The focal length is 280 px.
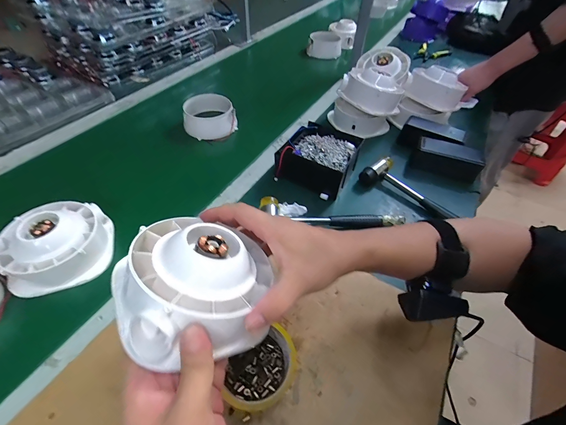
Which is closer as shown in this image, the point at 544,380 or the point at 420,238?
the point at 420,238

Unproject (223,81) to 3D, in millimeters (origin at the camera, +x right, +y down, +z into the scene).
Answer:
(-236, -520, 1095)

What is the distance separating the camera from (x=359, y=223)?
470 mm

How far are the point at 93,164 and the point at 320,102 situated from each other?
27.12 inches

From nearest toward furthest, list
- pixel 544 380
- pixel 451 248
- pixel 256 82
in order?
pixel 451 248
pixel 544 380
pixel 256 82

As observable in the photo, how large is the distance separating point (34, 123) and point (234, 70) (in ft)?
2.234

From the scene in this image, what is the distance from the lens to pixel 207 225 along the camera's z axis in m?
0.262

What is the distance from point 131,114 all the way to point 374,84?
66.0 centimetres

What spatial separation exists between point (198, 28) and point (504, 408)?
1.672 m

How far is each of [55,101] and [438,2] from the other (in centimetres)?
137.4

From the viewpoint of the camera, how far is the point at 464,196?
54.2 cm

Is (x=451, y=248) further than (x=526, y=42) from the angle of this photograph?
No

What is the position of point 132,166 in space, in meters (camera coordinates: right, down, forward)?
(-0.455, -0.139, 0.832)

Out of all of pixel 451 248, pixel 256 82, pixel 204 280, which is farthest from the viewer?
pixel 256 82

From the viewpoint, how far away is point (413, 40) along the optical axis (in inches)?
46.46

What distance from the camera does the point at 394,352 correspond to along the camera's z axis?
0.352 meters

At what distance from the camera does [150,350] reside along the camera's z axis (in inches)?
8.06

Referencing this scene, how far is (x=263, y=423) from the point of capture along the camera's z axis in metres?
0.302

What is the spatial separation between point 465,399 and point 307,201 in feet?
3.303

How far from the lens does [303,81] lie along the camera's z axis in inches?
43.19

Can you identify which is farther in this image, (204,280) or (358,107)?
(358,107)

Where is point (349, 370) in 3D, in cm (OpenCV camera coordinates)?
(8.1, 19.3, 33.6)

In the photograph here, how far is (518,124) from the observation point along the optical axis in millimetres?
842
